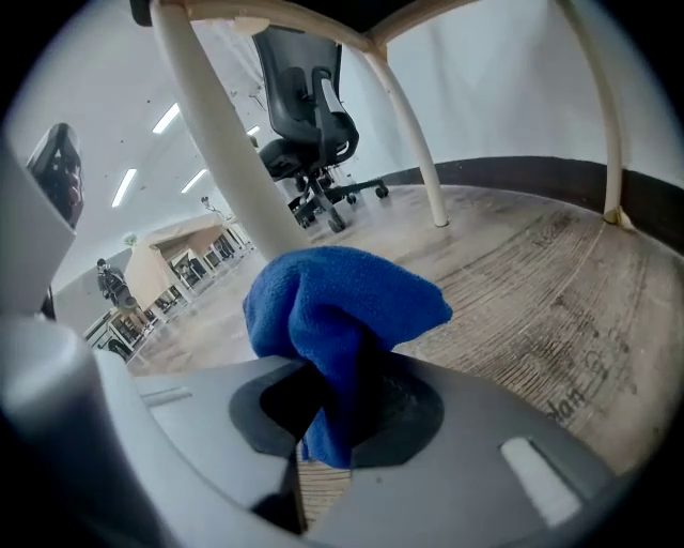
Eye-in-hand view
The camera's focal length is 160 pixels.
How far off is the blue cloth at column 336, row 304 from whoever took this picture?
Close to 7.6 cm.
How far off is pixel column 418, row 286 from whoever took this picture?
Close to 7.9 cm.
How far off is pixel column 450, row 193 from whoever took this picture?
Close to 43.0 cm.
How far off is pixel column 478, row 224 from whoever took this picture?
Close to 23.8 cm.
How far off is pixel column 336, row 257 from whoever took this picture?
Close to 8.1 cm.
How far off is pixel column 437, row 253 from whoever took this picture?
Close to 23.4 cm.
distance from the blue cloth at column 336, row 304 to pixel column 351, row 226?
55.9 cm
